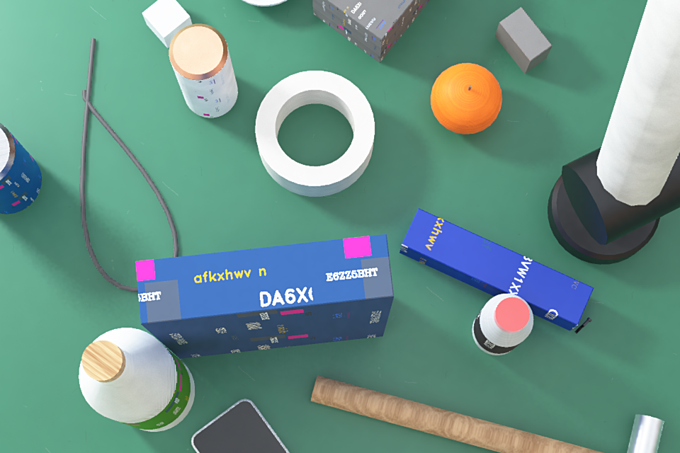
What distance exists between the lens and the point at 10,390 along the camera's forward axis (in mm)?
1313

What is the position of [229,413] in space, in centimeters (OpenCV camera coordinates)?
(-10.4, 17.6, 130.1)

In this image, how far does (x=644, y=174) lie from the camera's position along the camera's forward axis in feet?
3.659

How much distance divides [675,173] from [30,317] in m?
0.615

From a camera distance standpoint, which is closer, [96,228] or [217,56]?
[217,56]

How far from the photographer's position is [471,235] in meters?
1.297

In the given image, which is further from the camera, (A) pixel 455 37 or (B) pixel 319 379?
(A) pixel 455 37

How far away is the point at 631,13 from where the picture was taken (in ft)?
4.550

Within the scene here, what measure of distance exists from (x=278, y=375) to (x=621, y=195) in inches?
14.61

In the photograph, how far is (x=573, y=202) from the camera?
125.1 centimetres

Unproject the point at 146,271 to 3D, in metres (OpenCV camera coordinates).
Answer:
(-0.149, 0.035, 1.065)

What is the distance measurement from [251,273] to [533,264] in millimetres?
337

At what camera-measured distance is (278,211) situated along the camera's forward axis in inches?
53.04

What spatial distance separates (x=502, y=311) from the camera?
120.5 cm

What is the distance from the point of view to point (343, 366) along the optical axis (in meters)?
1.318

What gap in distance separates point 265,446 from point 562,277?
0.319 metres

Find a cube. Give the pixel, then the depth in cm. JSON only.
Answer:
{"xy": [166, 19], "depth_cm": 135.0}
